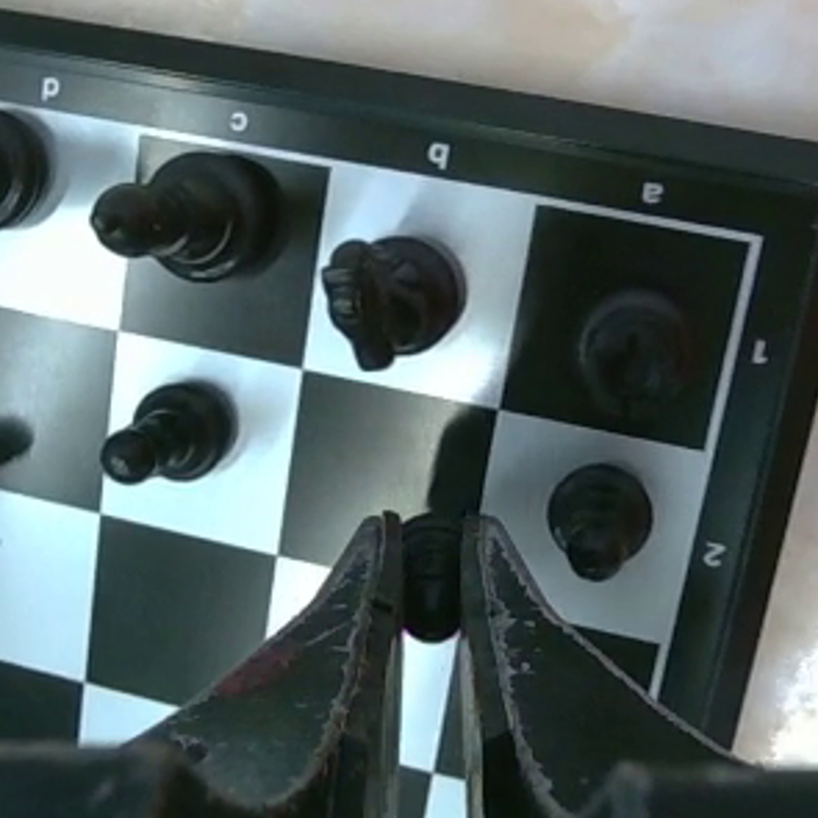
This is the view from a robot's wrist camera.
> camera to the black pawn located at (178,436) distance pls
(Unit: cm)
Roughly 16.5 cm
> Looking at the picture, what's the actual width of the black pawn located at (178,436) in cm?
Roughly 1.4 cm
